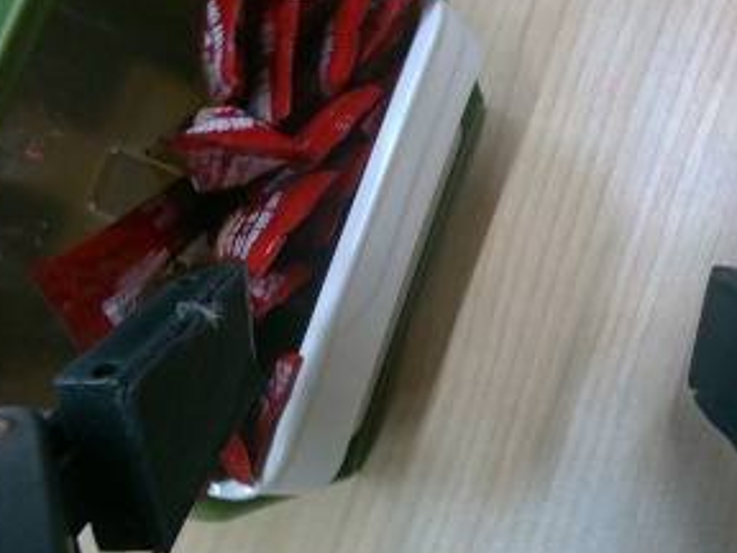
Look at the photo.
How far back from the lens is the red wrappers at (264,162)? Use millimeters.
129 mm
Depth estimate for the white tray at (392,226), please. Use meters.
0.130 m
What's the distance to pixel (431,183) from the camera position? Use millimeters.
136 mm
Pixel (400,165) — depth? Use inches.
5.0 in
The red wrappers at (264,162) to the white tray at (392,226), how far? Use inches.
1.3 in
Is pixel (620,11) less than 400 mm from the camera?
yes
